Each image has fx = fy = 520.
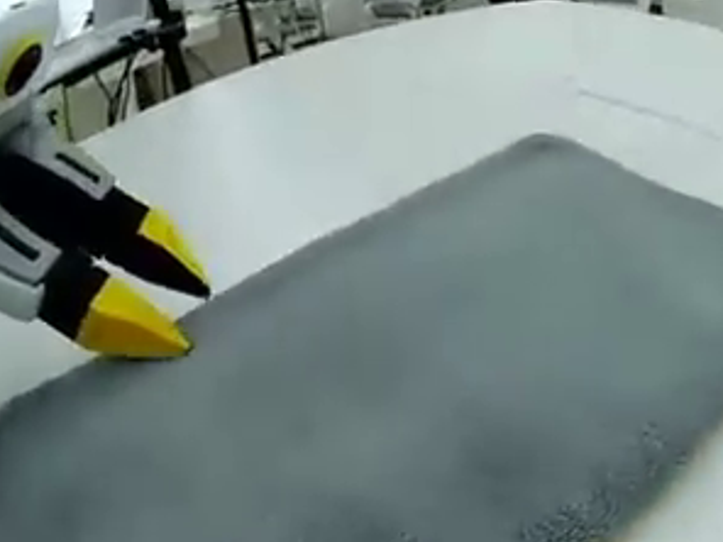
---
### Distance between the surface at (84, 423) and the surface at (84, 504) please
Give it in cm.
I get 3.8 cm.

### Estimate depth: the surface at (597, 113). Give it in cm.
It's 40.2 cm away.

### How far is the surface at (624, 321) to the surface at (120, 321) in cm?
It comes to 19.1 cm.

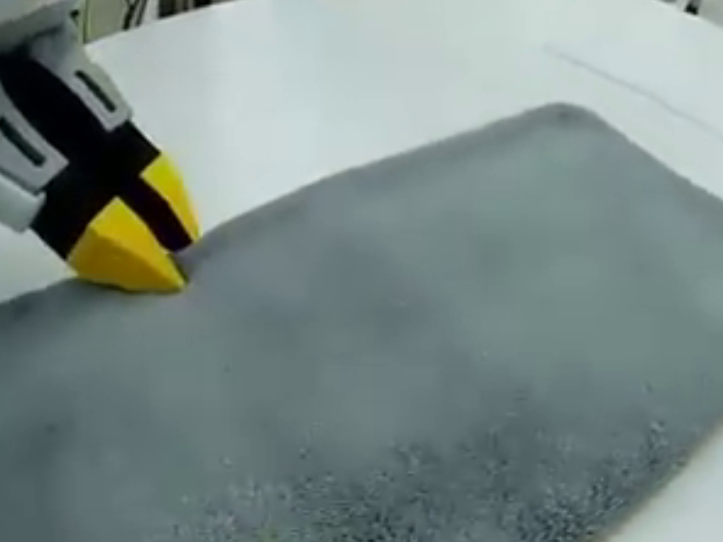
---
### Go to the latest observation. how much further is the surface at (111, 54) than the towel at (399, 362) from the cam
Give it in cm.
41.9 cm, approximately.

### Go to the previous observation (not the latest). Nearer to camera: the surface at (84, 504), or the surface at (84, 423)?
The surface at (84, 504), by the look of it.

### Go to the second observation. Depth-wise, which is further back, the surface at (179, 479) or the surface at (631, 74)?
My answer is the surface at (631, 74).

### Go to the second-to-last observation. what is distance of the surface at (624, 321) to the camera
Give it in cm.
About 17.0 cm.

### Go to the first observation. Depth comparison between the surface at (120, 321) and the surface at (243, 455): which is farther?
The surface at (120, 321) is further.

